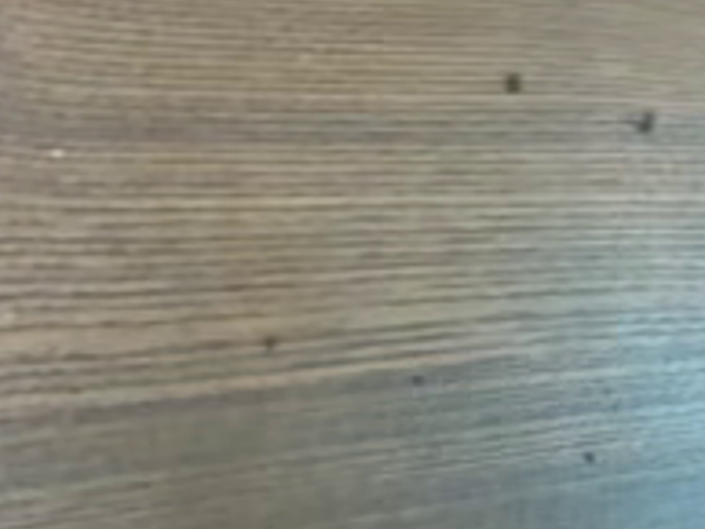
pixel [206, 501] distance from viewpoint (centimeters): 25.4
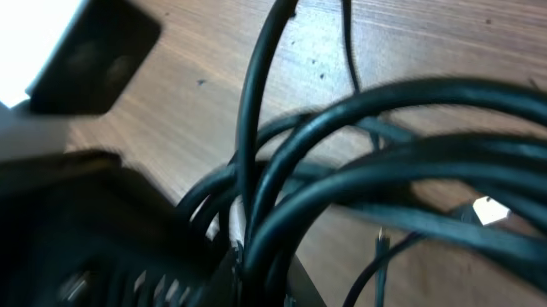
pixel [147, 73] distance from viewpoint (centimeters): 42.7
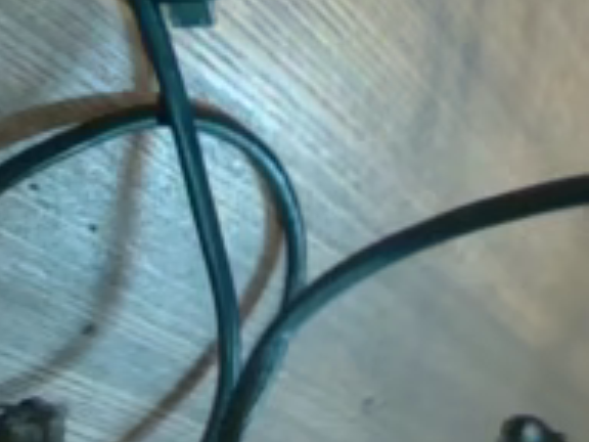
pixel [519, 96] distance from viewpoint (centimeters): 31.8
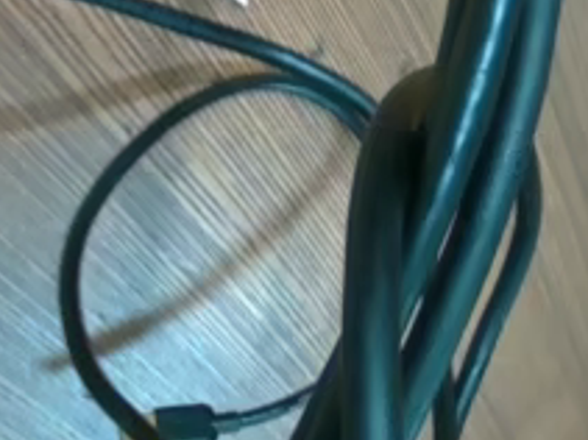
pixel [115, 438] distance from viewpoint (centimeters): 32.9
